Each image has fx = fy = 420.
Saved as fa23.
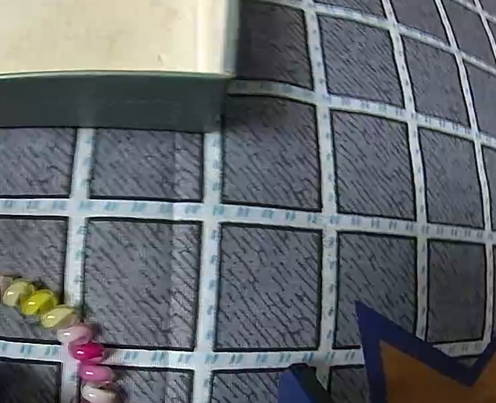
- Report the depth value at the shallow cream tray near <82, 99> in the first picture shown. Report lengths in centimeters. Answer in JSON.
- {"result_cm": 9.0}
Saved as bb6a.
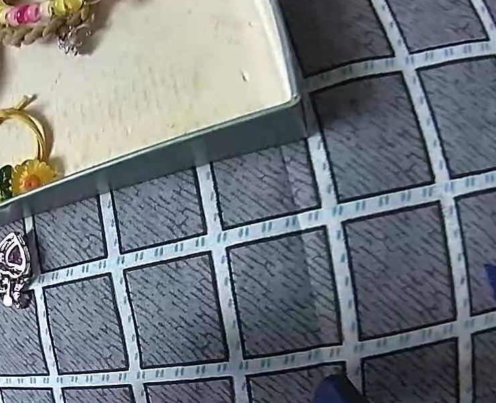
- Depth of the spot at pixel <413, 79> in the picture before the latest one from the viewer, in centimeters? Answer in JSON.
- {"result_cm": 14.6}
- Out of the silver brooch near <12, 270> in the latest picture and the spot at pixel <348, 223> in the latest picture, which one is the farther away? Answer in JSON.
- {"result": "silver brooch near <12, 270> in the latest picture"}
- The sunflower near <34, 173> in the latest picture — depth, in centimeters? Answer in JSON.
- {"result_cm": 14.8}
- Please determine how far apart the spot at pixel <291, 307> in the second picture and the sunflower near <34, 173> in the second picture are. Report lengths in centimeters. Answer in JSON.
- {"result_cm": 10.9}
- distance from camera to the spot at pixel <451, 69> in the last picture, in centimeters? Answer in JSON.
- {"result_cm": 12.8}
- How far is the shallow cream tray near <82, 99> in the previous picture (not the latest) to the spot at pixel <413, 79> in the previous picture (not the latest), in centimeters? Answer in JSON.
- {"result_cm": 11.8}
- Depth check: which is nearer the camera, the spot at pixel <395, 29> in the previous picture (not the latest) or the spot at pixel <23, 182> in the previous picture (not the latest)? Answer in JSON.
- {"result": "spot at pixel <23, 182> in the previous picture (not the latest)"}
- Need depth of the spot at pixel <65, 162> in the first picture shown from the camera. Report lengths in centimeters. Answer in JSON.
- {"result_cm": 10.6}
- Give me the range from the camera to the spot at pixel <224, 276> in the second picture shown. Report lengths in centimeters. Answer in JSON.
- {"result_cm": 13.8}
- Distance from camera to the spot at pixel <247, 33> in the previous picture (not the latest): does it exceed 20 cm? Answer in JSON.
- {"result": false}
